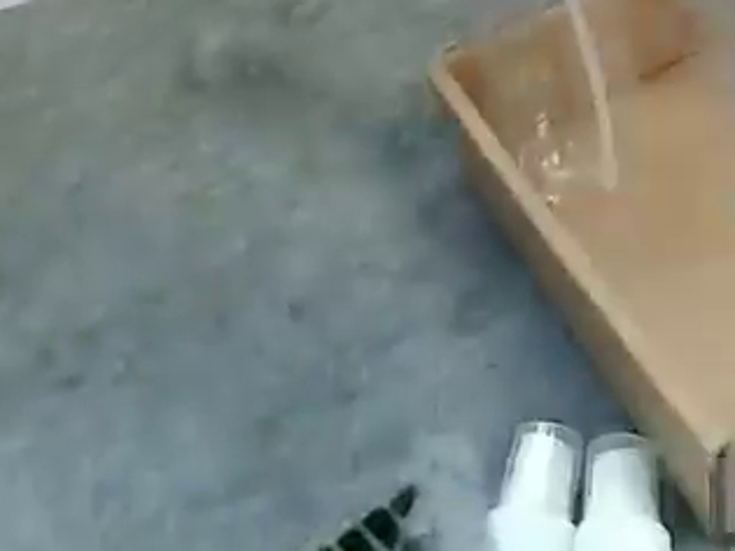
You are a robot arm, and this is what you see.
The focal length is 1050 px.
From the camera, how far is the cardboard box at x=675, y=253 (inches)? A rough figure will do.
12 inches
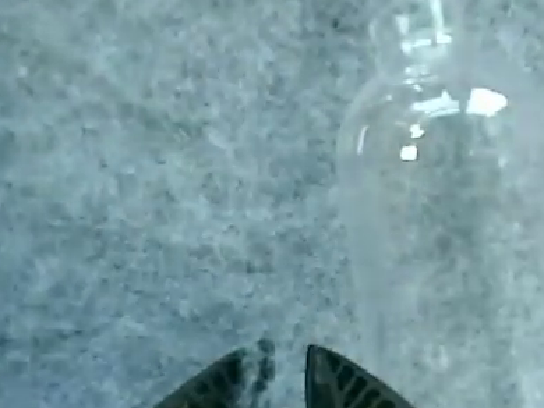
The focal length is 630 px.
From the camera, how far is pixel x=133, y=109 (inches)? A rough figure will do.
5 inches
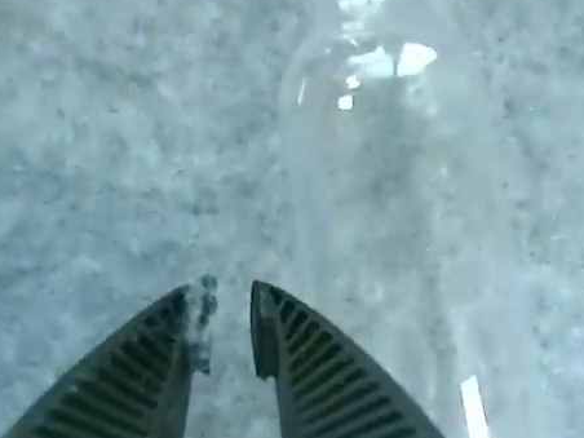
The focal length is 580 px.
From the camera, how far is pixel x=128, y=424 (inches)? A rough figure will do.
3 inches
